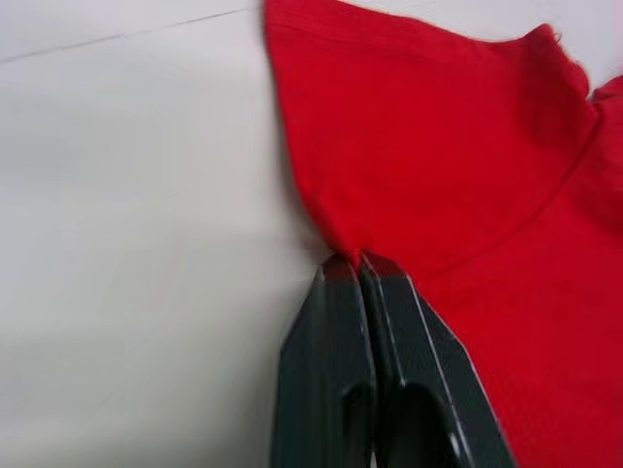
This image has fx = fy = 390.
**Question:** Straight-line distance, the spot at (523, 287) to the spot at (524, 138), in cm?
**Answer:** Approximately 5.6 cm.

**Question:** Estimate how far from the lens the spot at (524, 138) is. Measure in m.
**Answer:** 0.132 m, roughly.

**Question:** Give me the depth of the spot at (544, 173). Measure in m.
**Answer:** The camera is 0.128 m from the spot at (544, 173).

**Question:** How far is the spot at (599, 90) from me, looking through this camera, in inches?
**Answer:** I'd estimate 6.4 in.

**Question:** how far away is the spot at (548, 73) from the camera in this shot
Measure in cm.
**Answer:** The depth is 14.2 cm.

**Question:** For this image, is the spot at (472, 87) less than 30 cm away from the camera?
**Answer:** Yes

